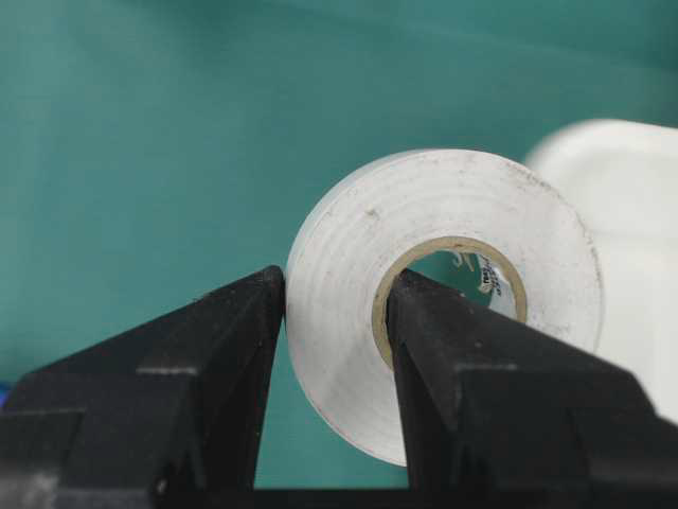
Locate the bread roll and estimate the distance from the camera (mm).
I don't see the bread roll anywhere in the frame.
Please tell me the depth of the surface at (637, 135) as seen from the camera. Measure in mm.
About 211 millimeters.
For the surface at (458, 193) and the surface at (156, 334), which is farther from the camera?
The surface at (458, 193).
